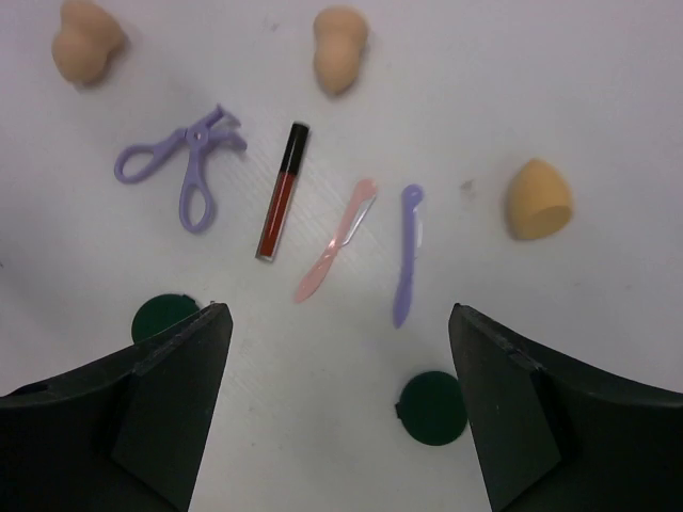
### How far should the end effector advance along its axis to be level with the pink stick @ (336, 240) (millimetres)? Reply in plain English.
For the fingertips to be even with the pink stick @ (336, 240), the arm must advance 141 mm.

